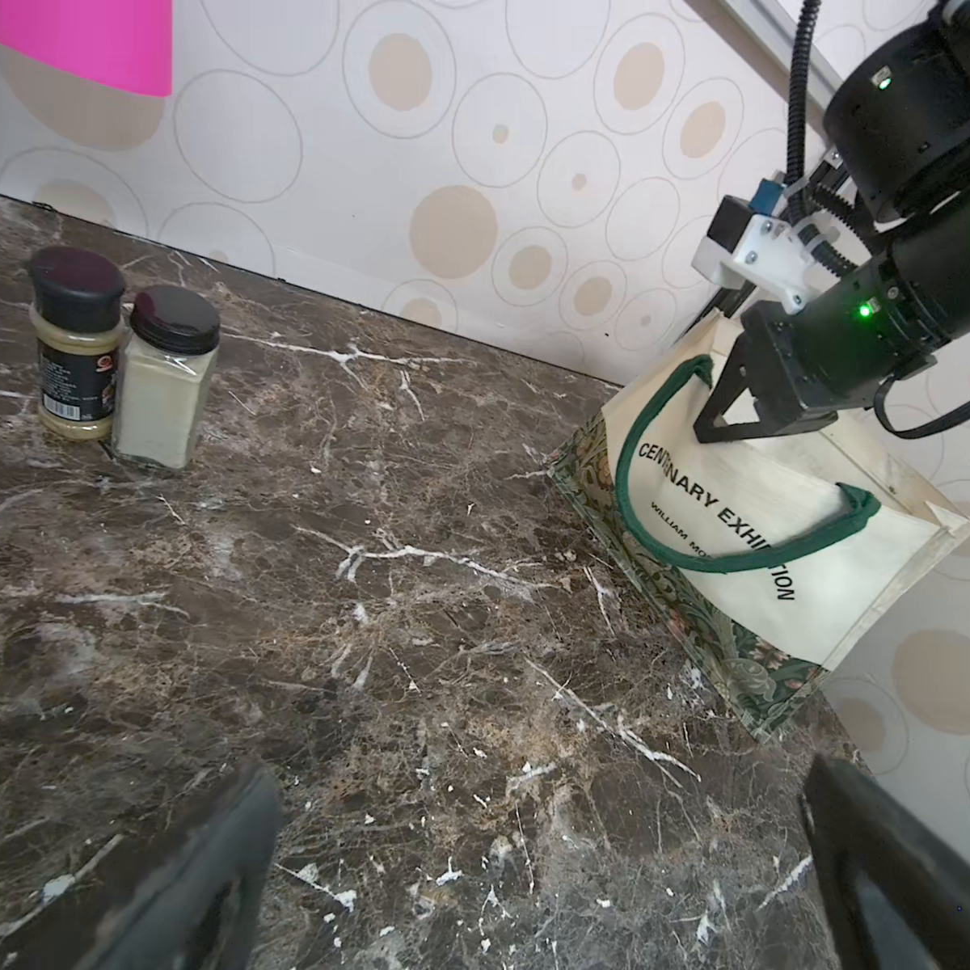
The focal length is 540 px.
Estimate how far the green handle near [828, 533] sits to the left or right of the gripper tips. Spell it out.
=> one hundred ninety-five millimetres to the right
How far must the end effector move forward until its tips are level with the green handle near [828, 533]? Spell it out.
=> two hundred forty-eight millimetres
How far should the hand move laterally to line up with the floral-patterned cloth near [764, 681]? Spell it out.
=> one hundred ninety-six millimetres to the right
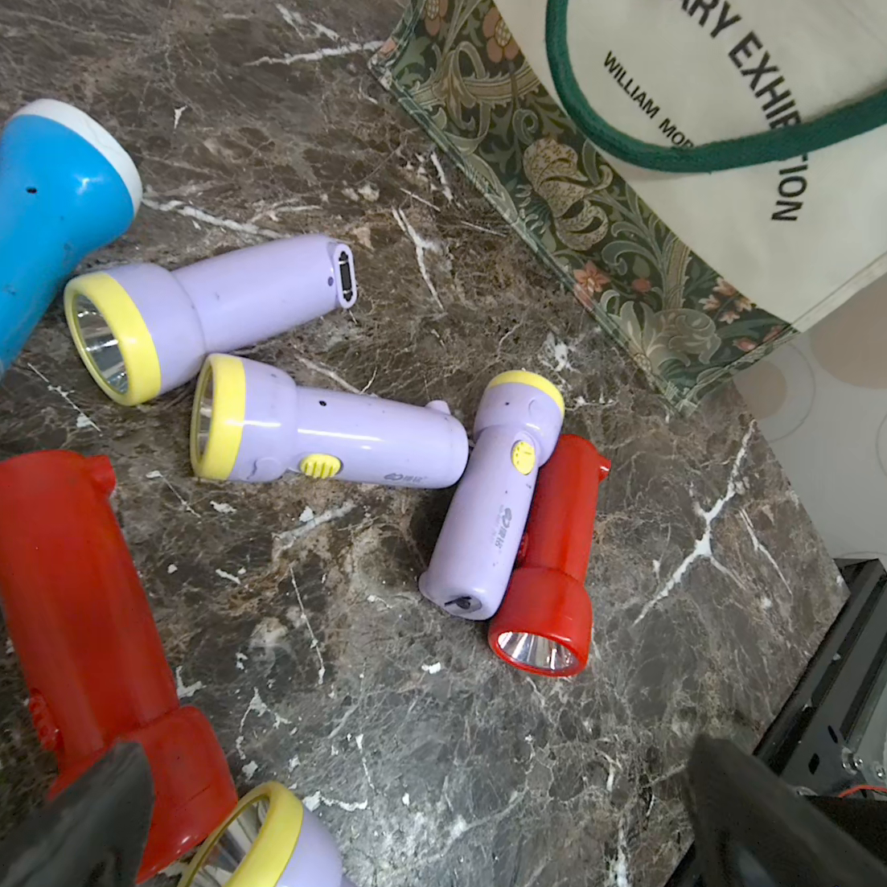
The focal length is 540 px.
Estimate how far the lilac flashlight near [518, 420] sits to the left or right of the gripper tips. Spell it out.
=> fifty-one millimetres to the right
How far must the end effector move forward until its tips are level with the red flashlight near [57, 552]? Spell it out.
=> seventy-one millimetres
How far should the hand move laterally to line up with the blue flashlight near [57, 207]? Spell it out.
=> one hundred twenty-nine millimetres to the left
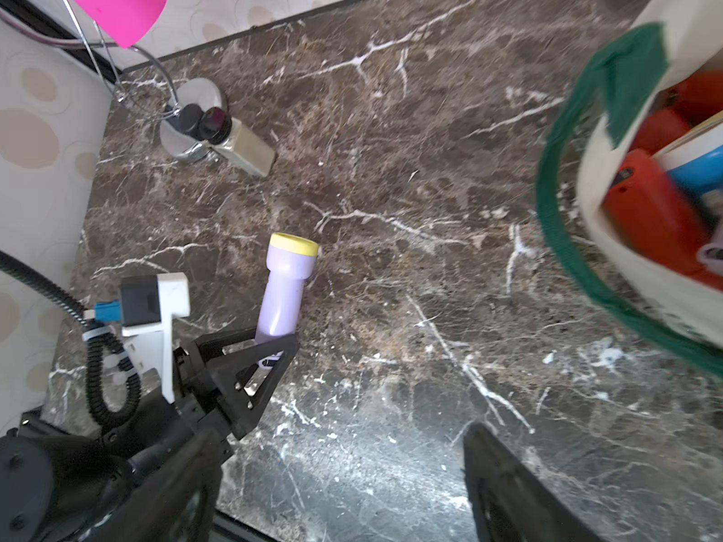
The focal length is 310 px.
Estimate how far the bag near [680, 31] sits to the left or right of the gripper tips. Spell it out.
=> one hundred fifty-nine millimetres to the right
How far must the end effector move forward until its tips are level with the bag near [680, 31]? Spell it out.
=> one hundred fifteen millimetres
